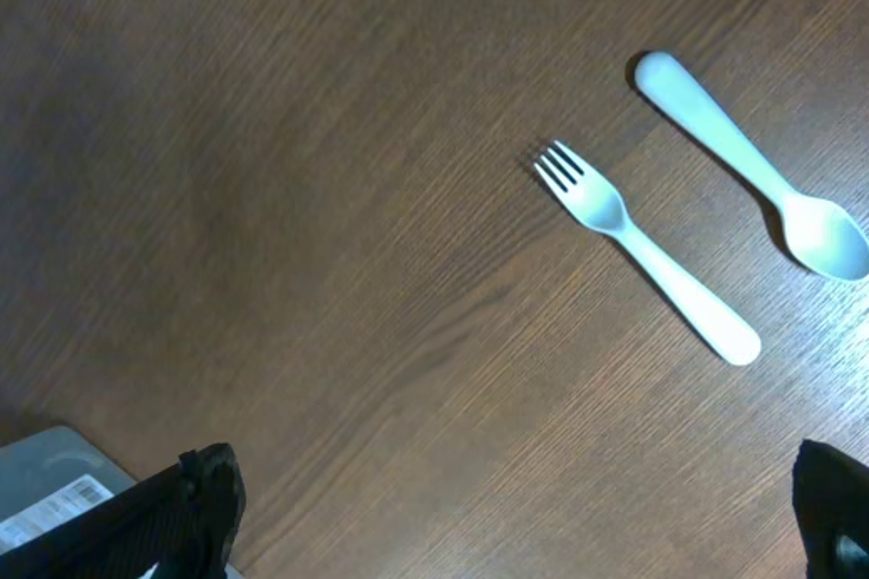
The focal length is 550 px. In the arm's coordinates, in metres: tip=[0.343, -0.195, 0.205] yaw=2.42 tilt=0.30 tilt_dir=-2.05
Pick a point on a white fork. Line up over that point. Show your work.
White fork: pixel (581, 188)
Where the gripper would land: (534, 286)
Error right in the image ≈ 0.025 m
Error up in the image ≈ 0.055 m
Image right, in the arm's axes = (cos(yaw), sin(yaw)) = (cos(2.42), sin(2.42)) = (-0.751, 0.661)
Image up, in the arm's axes = (-sin(yaw), cos(yaw)) = (-0.661, -0.751)
Move = error right × image right + error up × image up = 0.025 × (-0.751, 0.661) + 0.055 × (-0.661, -0.751) = (-0.055, -0.025) m
Target = tip + move = (0.343, -0.195) + (-0.055, -0.025) = (0.288, -0.220) m
Distance to move = √((-0.055)² + (-0.025)²) = 0.060 m
Lined up to begin with (within 0.02 m)? 0.060 ≥ 0.02, so no
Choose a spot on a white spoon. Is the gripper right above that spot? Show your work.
White spoon: pixel (827, 243)
Where the gripper would land: (534, 286)
Error right in the image ≈ 0.155 m
Error up in the image ≈ 0.027 m
Image right, in the arm's axes = (cos(yaw), sin(yaw)) = (cos(2.42), sin(2.42)) = (-0.751, 0.661)
Image up, in the arm's axes = (-sin(yaw), cos(yaw)) = (-0.661, -0.751)
Move = error right × image right + error up × image up = 0.155 × (-0.751, 0.661) + 0.027 × (-0.661, -0.751) = (-0.134, 0.082) m
Target = tip + move = (0.343, -0.195) + (-0.134, 0.082) = (0.209, -0.113) m
Distance to move = √((-0.134)² + 0.082²) = 0.157 m
Lined up (within 0.02 m)? 0.157 ≥ 0.02, so no
